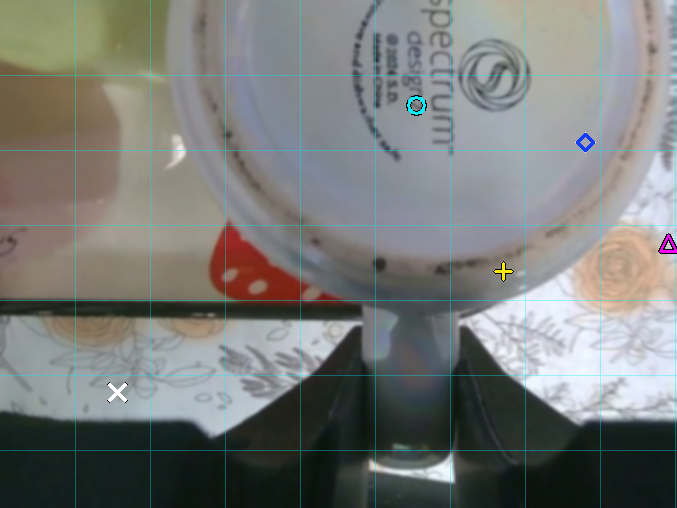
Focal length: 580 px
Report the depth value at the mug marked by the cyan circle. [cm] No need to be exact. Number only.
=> 9
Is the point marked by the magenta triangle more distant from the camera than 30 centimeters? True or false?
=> false
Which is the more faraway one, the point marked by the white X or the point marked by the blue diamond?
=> point marked by the white X
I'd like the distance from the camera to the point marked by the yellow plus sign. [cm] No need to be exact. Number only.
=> 9
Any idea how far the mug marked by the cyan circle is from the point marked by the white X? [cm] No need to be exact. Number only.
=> 21
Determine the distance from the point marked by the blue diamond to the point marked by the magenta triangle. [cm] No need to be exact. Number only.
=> 17
